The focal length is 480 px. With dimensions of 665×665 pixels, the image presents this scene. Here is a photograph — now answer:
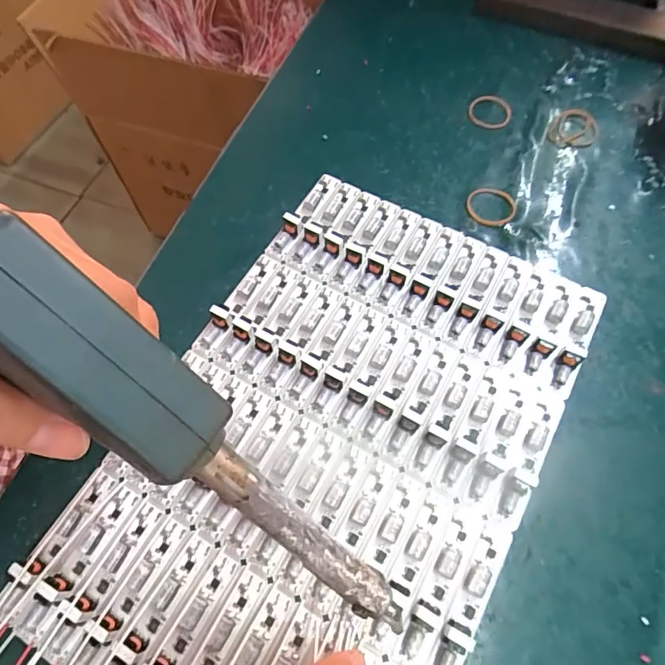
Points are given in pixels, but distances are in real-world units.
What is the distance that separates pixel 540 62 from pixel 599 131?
74 millimetres

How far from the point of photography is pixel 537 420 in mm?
251

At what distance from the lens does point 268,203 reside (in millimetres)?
323

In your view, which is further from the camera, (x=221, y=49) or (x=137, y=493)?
(x=221, y=49)

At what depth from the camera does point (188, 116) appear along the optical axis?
2.593 ft

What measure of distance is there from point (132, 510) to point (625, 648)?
23.3 cm

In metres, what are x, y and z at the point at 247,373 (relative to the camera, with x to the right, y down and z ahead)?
(-0.047, 0.023, 0.269)

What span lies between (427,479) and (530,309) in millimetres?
115

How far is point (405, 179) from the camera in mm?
327

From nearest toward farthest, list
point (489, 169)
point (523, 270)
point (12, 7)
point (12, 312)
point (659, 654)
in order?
point (12, 312)
point (659, 654)
point (523, 270)
point (489, 169)
point (12, 7)

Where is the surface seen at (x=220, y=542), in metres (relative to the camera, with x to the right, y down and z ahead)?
(-0.053, 0.100, 0.231)

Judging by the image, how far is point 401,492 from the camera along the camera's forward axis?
0.784 ft

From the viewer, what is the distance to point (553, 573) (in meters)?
0.223

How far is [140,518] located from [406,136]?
0.964 ft

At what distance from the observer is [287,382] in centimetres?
26.6

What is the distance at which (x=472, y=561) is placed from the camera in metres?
0.225

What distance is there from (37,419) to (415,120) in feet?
1.009

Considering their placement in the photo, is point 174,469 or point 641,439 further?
point 641,439

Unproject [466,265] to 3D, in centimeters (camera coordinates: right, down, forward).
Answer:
(8.1, -4.1, 29.4)

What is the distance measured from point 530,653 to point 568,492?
73 millimetres

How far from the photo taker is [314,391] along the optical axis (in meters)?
0.262

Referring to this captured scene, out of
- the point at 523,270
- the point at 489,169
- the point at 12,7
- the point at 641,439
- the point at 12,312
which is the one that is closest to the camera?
the point at 12,312

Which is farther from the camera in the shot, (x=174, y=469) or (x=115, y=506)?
(x=115, y=506)
